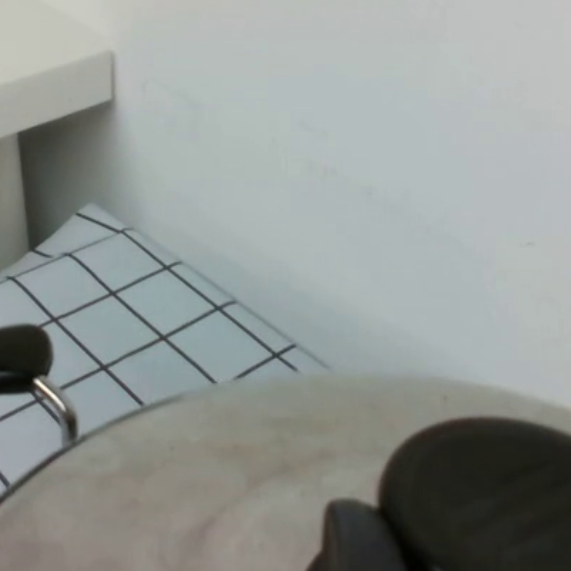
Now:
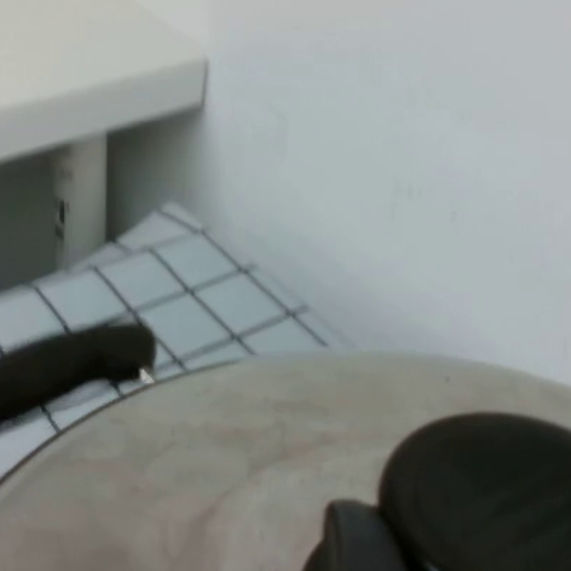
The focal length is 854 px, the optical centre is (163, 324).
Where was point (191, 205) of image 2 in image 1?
[110, 204]
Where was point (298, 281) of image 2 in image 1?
[225, 273]
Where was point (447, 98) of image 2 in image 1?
[352, 72]
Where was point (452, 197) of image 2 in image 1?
[367, 173]
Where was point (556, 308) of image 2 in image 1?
[480, 277]
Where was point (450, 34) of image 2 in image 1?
[349, 6]
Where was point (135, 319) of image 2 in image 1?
[58, 327]
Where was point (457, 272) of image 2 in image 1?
[380, 250]
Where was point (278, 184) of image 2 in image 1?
[195, 175]
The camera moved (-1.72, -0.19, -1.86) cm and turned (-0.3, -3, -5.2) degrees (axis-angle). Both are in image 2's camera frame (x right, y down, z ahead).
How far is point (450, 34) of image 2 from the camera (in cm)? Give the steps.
In image 1: (349, 6)
Lens distortion: small
With the camera's turn undone = (349, 6) rotated by (0.3, 3, 5.2) degrees = (426, 17)
Shift in x = 426 - 450 = -24 px
Pixels from centre = 426 - 163 = 263 px
Depth = (focal length × move right - pixels from centre × move ahead) / shift = (854 × (-1.72) - 263 × (-1.86)) / (-24) = (-1468.88 - (-489.18)) / (-24) = -979.7 / (-24) = 40.8 cm
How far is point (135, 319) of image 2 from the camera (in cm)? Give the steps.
In image 1: (58, 327)
Lens distortion: small
With the camera's turn undone = (58, 327) rotated by (0.3, 3, 5.2) degrees = (103, 315)
Shift in x = 103 - 135 = -32 px
Pixels from centre = 103 - 163 = -60 px
Depth = (focal length × move right - pixels from centre × move ahead) / shift = (854 × (-1.72) - (-60) × (-1.86)) / (-32) = (-1468.88 - 111.6) / (-32) = -1580.48 / (-32) = 49.4 cm
